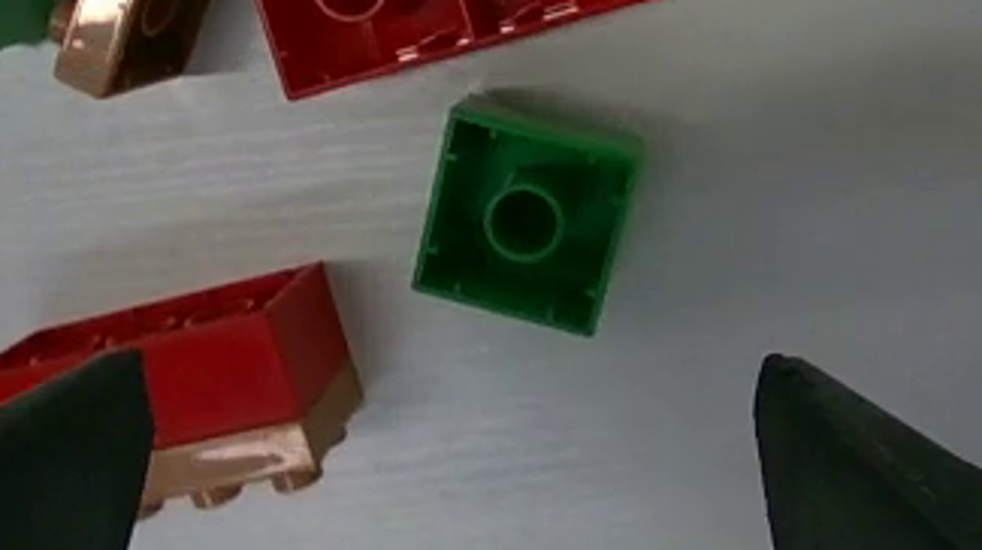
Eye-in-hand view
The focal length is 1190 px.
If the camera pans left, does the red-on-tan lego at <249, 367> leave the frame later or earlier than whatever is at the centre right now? Later.
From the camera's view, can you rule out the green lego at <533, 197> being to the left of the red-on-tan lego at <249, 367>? Yes.
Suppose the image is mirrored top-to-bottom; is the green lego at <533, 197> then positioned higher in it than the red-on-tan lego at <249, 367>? No.
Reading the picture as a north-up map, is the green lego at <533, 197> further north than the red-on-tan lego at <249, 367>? Yes.
